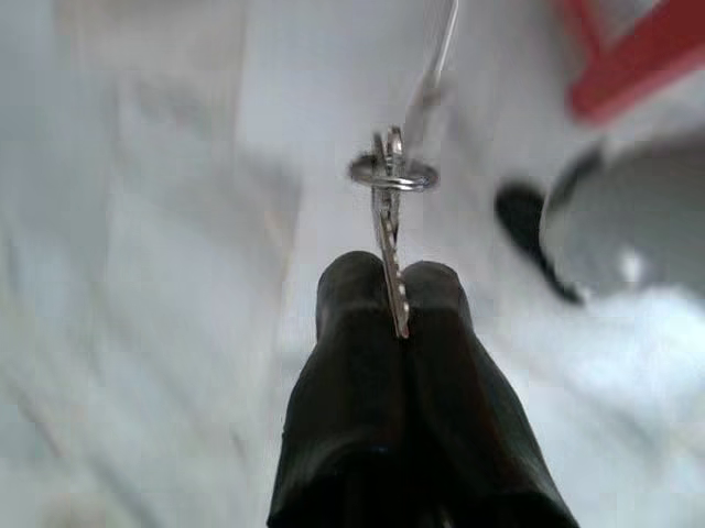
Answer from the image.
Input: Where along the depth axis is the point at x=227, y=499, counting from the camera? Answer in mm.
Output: 829 millimetres
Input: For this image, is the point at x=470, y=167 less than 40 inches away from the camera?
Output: yes
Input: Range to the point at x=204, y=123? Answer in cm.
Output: 66.5 centimetres
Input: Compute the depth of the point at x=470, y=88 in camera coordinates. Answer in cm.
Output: 58.2 centimetres
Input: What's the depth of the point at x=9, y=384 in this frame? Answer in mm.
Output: 870 millimetres
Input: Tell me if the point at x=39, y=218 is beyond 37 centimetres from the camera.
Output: yes
